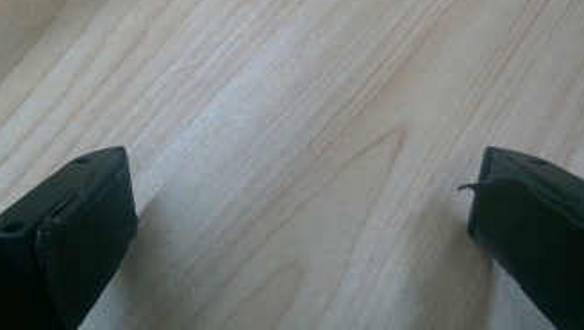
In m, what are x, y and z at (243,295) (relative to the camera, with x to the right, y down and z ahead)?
(-0.012, 0.031, 0.091)

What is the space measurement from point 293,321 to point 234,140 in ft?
0.165

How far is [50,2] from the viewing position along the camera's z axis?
0.127m

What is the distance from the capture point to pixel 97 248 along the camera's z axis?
7.0 cm

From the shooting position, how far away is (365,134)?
0.111 m

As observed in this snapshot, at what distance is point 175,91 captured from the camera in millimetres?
114

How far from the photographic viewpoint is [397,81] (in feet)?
0.392

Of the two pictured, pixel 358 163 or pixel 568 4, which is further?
pixel 568 4

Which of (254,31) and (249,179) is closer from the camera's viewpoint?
(249,179)

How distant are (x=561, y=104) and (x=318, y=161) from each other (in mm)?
76

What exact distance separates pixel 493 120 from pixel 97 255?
109 millimetres

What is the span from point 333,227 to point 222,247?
0.028 meters

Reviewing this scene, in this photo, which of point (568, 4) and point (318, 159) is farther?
point (568, 4)

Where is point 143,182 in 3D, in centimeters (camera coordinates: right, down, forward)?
(-4.0, 0.5, 10.2)

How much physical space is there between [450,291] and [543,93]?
6.9 centimetres

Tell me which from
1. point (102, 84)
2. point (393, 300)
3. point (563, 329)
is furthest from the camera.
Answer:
point (102, 84)

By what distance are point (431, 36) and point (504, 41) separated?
0.077ft

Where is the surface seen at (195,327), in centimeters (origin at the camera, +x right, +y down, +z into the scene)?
(-2.2, 3.8, 8.8)

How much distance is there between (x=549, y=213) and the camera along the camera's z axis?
0.069 metres

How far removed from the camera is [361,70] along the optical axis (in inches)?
4.74

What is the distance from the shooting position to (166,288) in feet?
0.298

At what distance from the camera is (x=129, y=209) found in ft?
0.275

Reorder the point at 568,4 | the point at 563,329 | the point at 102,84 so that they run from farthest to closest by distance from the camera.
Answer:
1. the point at 568,4
2. the point at 102,84
3. the point at 563,329
